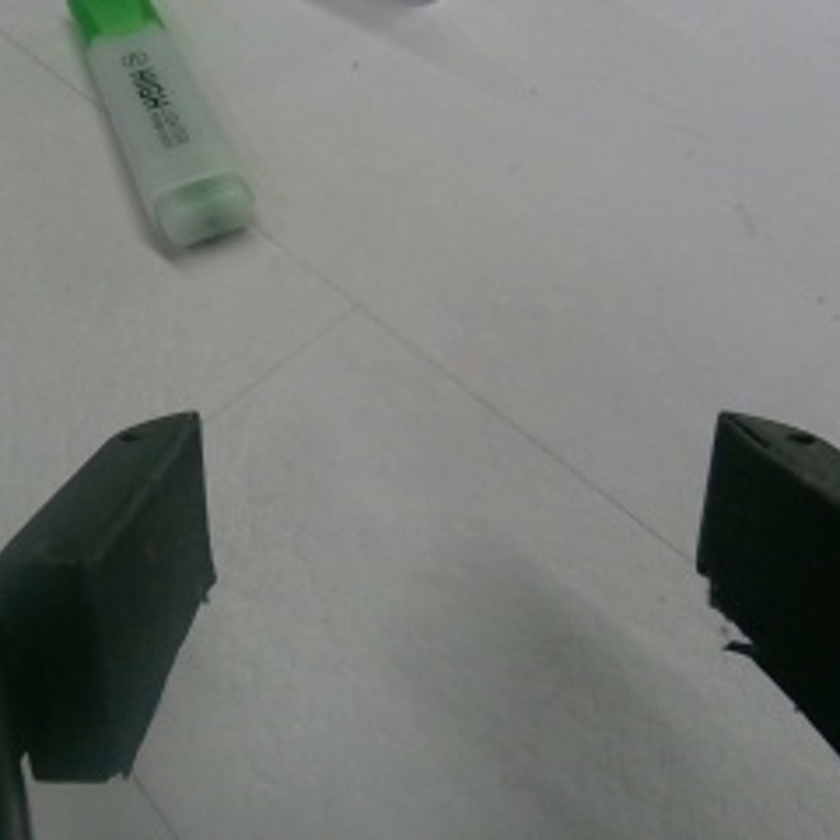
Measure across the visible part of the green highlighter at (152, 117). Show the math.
Physical size ≈ 2.4 cm
Edges: (114, 133), (202, 97)
Size in pixels = √((202 - 114)² + (133 - 97)²) = 95 px
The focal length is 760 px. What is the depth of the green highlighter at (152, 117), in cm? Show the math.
Depth = focal length · physical size / size in pixels = 760 · 2.4 / 95 = 19.2 cm
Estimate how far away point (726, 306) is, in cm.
17.4
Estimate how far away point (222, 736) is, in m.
0.127
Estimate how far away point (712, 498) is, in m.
0.096
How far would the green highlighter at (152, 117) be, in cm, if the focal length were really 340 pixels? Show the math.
Depth = focal length · physical size / size in pixels = 340 · 2.4 / 95 = 8.6 cm
